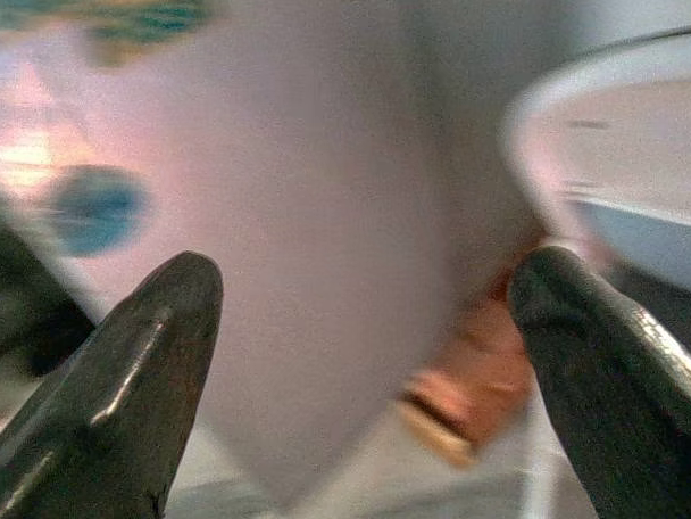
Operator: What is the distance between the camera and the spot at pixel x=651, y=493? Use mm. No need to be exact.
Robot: Its depth is about 62 mm.
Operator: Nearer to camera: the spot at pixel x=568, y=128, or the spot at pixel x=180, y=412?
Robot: Should be the spot at pixel x=180, y=412.
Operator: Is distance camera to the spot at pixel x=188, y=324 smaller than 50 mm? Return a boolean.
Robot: false
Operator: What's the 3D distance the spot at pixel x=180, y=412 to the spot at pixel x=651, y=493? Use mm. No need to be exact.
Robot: 70 mm or so.
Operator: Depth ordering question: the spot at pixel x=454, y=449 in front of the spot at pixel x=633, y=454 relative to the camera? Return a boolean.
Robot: false
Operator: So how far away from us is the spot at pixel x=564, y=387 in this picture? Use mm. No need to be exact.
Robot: I'd estimate 81 mm.
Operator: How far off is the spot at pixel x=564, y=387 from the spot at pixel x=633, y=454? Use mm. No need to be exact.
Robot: Somewhere around 17 mm.
